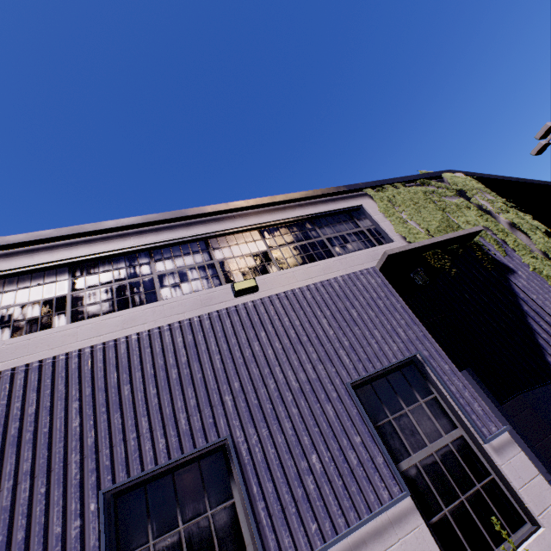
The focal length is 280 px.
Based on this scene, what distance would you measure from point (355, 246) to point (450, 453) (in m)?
4.28

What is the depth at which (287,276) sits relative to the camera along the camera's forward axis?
5652 mm

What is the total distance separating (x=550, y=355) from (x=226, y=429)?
7.11 meters

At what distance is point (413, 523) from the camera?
3449mm

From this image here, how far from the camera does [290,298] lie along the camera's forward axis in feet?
17.5

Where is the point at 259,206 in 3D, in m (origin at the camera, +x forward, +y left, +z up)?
(6.88, 0.40, 1.73)

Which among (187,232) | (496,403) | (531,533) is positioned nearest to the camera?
(531,533)

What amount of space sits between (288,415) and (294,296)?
2.12 m

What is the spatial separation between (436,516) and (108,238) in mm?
7135

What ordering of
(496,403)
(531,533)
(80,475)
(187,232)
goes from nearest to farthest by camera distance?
(80,475) → (531,533) → (187,232) → (496,403)

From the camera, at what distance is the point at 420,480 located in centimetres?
386

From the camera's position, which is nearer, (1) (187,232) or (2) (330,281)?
(2) (330,281)

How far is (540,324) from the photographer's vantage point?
6109 millimetres

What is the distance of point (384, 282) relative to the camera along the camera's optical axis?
588 cm

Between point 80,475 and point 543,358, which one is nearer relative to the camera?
point 80,475

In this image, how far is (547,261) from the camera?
22.3 ft

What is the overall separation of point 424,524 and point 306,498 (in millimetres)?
1520

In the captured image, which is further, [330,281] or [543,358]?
[543,358]

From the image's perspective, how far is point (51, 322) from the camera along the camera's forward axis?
181 inches

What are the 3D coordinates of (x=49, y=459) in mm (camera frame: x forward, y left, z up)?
(3393, 2783, -2263)

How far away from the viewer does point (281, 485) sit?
352 centimetres

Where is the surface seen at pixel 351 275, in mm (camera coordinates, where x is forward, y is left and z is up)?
(5902, -1632, 9)

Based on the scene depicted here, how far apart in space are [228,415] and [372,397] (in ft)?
7.61
